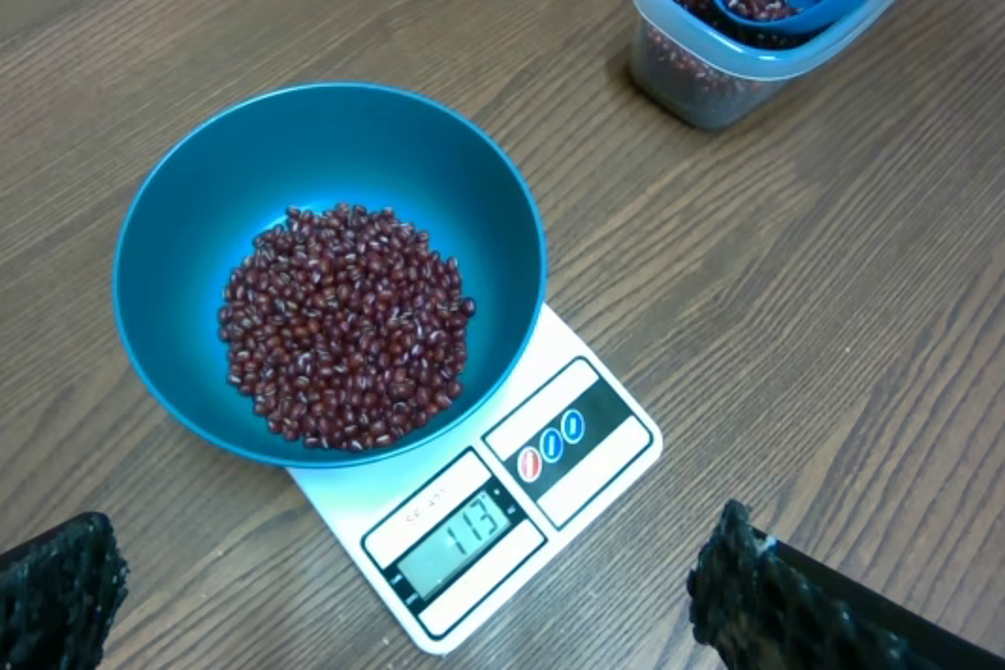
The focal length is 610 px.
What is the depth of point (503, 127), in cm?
38.9
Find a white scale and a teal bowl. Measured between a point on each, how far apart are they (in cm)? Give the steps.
White scale: at (452, 516), depth ≈ 27.9 cm
Teal bowl: at (315, 145), depth ≈ 28.9 cm
Gap in the image plane ≈ 18.4 cm
Depth gap = 28.9 − 27.9 = 1.0 cm
Distance = √(gap in the image plane² + depth gap²) = √(18.4² + 1.0²) = 18.4 cm
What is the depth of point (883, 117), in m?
0.392
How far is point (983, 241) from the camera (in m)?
0.356
